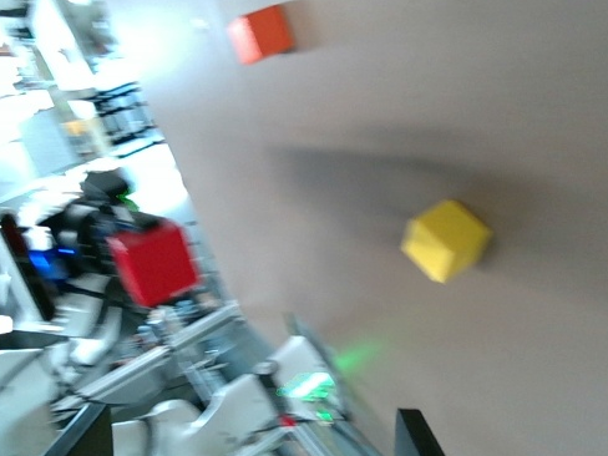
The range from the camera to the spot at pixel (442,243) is 0.426 metres.
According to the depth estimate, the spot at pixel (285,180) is 0.775 metres from the camera.
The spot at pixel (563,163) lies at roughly 0.342 metres from the camera.
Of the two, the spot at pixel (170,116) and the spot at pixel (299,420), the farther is the spot at pixel (170,116).
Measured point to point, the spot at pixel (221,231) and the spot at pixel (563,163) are 1.055 metres apart.
